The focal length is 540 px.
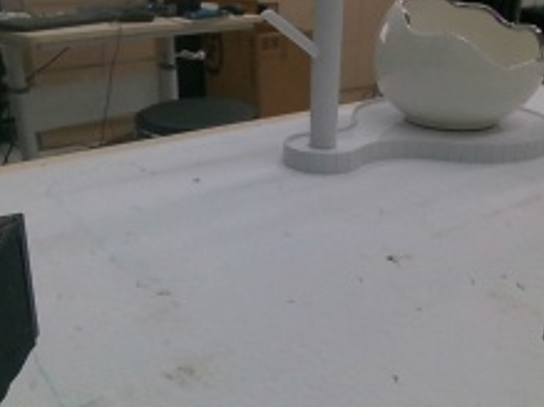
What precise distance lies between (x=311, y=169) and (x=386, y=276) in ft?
0.47

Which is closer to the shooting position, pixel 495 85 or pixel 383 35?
pixel 495 85

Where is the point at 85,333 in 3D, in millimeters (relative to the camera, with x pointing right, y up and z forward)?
(-77, -53, 216)

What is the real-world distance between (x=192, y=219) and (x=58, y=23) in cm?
132.1

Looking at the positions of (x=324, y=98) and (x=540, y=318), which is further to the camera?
(x=324, y=98)

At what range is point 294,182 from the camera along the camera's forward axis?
1.228 feet

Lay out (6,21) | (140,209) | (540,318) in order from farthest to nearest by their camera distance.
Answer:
1. (6,21)
2. (140,209)
3. (540,318)

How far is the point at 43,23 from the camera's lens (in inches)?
55.00

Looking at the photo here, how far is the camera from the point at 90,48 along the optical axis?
73.61 inches

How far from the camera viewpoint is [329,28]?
0.37m

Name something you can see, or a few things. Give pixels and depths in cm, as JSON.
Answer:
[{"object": "white egg-shaped bowl", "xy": [458, 60], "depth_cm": 40.6}, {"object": "white stand", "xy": [326, 28], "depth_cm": 36.9}]

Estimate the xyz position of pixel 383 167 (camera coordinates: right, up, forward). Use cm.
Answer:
(8.1, 2.6, 40.5)

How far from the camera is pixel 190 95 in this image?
2.67m

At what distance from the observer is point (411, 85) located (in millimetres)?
432

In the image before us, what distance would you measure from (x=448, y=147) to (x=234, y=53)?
2157 mm

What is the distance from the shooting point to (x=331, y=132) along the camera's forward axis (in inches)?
15.94

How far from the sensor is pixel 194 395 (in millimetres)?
186

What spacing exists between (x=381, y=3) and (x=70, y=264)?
315.6cm
